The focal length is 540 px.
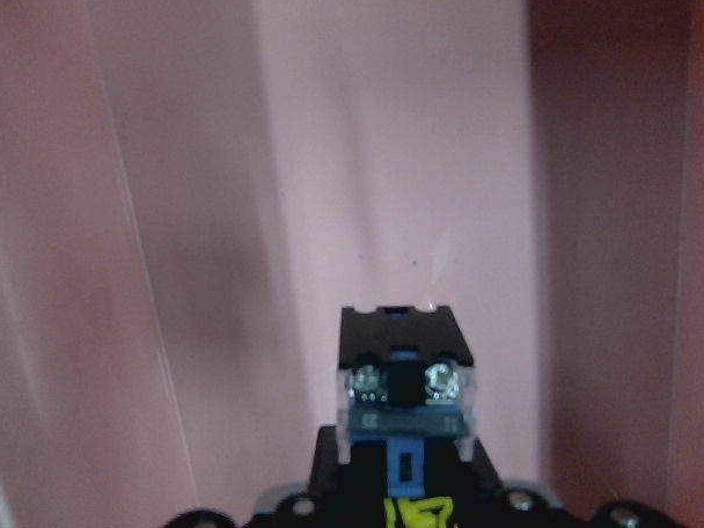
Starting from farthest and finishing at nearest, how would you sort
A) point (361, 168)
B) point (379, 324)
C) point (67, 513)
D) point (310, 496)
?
point (361, 168) > point (67, 513) > point (379, 324) > point (310, 496)

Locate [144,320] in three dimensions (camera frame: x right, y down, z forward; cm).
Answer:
(-8.3, 2.2, 21.5)

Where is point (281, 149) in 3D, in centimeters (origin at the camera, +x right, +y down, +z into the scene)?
(-2.7, -4.3, 20.5)

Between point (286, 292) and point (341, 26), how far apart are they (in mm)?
103

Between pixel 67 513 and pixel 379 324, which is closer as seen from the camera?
pixel 379 324

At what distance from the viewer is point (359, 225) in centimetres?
21.3

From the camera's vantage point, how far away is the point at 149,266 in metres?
0.215

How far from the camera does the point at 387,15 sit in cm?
19.4

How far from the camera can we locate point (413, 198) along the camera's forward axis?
0.211 metres

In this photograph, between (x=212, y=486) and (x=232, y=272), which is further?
(x=212, y=486)

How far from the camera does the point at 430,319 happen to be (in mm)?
139

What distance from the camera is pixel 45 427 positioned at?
0.496 feet

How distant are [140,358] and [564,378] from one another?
0.176m

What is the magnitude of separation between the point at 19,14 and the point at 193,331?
125 millimetres

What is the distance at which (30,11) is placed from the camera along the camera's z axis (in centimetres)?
16.4

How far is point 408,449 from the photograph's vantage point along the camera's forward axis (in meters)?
0.117

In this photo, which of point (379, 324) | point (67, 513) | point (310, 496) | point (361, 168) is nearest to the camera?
point (310, 496)

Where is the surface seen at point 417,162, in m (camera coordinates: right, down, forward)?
(0.025, -0.039, 0.207)

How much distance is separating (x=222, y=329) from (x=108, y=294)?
0.048 meters

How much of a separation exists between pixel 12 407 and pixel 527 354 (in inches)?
7.29

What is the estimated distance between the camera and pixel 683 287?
22.0cm

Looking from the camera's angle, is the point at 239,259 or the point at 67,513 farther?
the point at 239,259

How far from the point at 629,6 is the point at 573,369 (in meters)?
0.144
